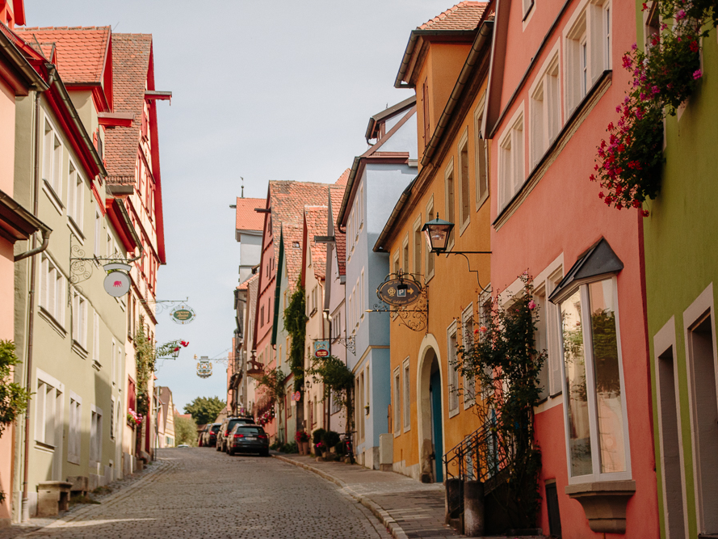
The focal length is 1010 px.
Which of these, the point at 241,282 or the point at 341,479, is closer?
the point at 341,479

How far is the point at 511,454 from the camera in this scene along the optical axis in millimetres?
13212

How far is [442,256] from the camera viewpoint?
20.1 metres

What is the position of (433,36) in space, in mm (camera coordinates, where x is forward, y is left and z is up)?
(21324, -1564, 4899)

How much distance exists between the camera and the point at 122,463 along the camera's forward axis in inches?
1149

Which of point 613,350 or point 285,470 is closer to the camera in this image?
point 613,350

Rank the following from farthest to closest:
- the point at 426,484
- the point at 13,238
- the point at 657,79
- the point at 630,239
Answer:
the point at 426,484 > the point at 13,238 > the point at 630,239 > the point at 657,79

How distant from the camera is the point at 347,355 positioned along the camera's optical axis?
34.6 metres

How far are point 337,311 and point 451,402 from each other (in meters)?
18.0

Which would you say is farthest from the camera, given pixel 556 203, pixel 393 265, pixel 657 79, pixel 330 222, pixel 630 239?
pixel 330 222

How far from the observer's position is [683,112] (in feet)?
24.8

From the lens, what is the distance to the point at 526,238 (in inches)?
527

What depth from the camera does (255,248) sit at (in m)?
79.0

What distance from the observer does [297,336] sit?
45.2 metres

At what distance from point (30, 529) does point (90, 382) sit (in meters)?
8.87

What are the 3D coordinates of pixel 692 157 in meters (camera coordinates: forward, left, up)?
(7.41, -2.43, 0.82)

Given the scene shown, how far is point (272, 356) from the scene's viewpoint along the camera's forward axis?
56.1m

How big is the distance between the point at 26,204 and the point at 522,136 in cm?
823

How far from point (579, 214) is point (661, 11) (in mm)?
4100

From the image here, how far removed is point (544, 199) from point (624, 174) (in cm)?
390

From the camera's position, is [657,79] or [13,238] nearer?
[657,79]

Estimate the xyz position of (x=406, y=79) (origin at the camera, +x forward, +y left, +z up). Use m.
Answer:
(23.79, -1.12, 4.46)

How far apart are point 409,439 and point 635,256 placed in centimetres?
1576
